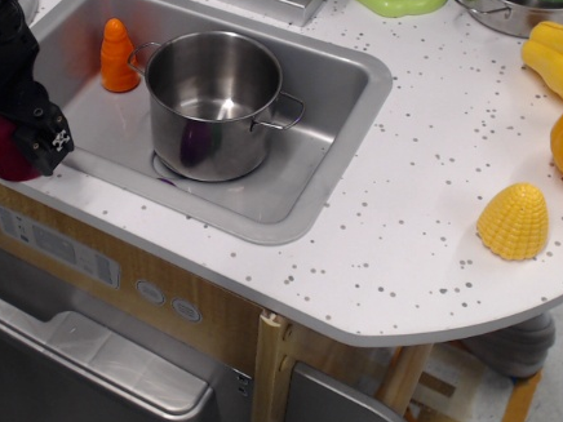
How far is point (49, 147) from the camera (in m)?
0.437
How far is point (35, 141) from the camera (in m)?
0.423
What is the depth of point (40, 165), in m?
0.445
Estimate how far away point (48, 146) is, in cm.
43.5
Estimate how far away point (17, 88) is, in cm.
42.0
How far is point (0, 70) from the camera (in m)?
0.415
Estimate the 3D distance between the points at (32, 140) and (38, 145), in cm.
0.7
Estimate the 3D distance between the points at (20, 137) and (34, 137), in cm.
0.8
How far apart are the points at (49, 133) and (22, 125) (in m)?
0.021
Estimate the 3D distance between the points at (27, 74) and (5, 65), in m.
0.013
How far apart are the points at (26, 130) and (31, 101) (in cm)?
1.8
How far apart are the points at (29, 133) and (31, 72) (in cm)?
3.3
